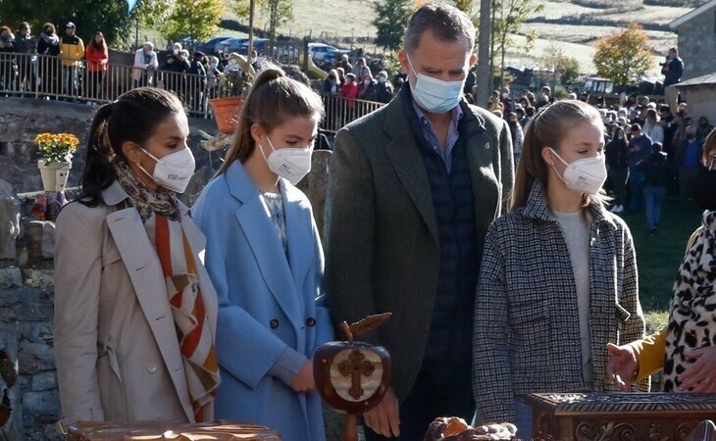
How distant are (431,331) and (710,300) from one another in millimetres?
943

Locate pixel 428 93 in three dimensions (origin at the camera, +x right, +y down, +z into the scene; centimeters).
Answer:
(23, -42, 442)

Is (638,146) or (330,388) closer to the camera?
(330,388)

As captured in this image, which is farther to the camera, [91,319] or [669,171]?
[669,171]

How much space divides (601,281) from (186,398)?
1.41 m

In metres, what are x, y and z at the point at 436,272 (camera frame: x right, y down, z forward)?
(0.26, 0.17, 4.39)

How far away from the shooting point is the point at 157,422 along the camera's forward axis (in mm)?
3018

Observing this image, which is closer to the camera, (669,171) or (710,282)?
(710,282)

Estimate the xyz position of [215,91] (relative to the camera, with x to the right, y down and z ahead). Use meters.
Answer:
(-2.86, -2.58, 26.80)

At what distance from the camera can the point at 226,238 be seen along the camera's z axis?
170 inches

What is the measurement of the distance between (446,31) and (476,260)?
0.78 m

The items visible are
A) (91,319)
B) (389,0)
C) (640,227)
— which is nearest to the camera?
(91,319)

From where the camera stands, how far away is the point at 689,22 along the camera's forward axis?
47.3 m

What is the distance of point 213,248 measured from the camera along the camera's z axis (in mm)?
4262

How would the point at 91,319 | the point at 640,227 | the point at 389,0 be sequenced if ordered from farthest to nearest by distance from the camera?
1. the point at 389,0
2. the point at 640,227
3. the point at 91,319

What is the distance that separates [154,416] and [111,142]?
85cm

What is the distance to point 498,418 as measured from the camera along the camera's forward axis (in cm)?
423

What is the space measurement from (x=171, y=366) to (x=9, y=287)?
398 cm

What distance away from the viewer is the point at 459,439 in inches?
104

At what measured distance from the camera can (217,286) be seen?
4230 millimetres

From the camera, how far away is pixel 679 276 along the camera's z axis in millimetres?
4137

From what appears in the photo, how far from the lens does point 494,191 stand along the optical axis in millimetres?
4523

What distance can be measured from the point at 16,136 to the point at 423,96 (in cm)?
2503
